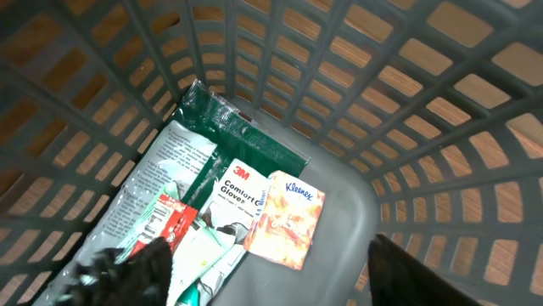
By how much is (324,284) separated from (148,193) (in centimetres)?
18.5

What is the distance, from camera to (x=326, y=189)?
284 millimetres

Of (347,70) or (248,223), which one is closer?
(347,70)

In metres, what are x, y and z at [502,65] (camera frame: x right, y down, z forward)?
(0.103, -0.039, 0.121)

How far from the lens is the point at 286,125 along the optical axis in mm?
283

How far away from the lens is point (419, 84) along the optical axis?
154 millimetres

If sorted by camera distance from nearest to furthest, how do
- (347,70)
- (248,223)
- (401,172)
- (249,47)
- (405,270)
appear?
(405,270), (347,70), (249,47), (401,172), (248,223)

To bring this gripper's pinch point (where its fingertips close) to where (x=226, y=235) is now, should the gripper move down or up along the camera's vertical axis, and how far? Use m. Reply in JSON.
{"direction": "down", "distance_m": 0.038}

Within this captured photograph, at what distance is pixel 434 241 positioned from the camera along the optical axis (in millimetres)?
191

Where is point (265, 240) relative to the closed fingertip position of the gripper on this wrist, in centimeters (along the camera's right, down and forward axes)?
(-0.4, 4.3, 15.0)

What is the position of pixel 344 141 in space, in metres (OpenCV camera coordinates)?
(0.065, -0.011, 0.250)

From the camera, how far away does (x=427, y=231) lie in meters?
0.202

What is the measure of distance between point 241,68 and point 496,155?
0.620ft

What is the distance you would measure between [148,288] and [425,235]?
0.195 m

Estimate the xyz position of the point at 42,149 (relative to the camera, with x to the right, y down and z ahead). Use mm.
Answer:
(-135, -3, 160)

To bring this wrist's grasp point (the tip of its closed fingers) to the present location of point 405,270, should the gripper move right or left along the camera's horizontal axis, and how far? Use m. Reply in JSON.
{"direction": "right", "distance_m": 0.036}

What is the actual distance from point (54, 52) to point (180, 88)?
0.120 metres

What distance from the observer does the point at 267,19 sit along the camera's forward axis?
0.172 metres

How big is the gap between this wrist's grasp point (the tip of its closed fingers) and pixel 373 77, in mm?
126

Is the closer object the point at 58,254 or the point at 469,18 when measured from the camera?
the point at 469,18

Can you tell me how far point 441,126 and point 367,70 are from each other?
59mm

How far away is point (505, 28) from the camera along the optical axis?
0.109 m

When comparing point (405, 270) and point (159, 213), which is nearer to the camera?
point (405, 270)

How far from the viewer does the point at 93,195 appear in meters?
0.223

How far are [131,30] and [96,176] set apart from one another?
0.115 meters

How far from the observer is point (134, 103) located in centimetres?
21.1

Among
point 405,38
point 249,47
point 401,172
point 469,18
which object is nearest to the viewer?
point 469,18
